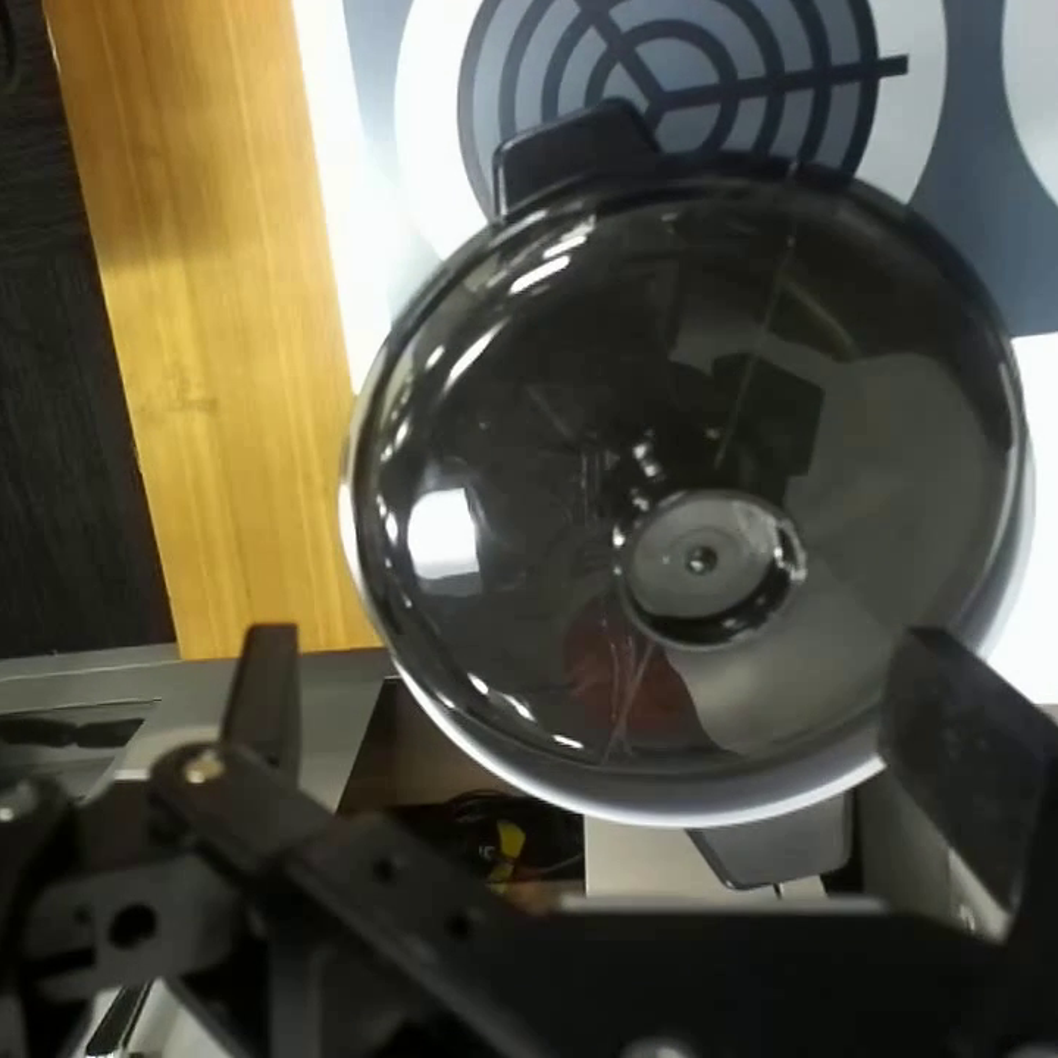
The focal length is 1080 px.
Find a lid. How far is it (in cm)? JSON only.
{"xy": [686, 457], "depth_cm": 17.2}
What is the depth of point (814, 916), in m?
0.10
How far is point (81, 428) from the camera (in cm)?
118.8
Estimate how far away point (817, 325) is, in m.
0.17
